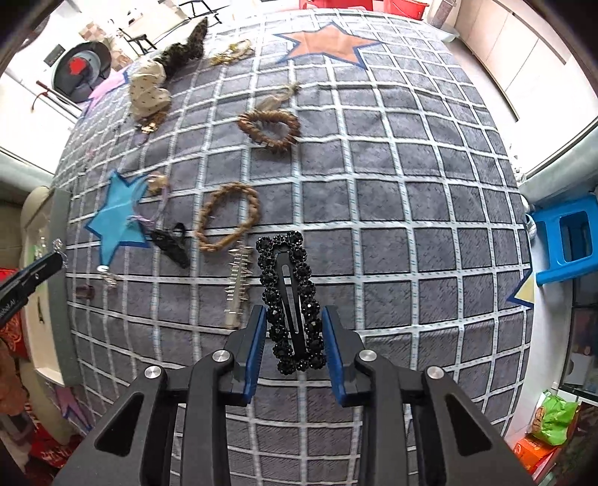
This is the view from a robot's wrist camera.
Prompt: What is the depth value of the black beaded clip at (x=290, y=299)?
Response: 12.2 cm

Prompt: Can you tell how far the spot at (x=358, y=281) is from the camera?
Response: 16.1 cm

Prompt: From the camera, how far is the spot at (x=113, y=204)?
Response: 20.6 cm

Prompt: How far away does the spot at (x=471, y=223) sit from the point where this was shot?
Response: 15.3 cm

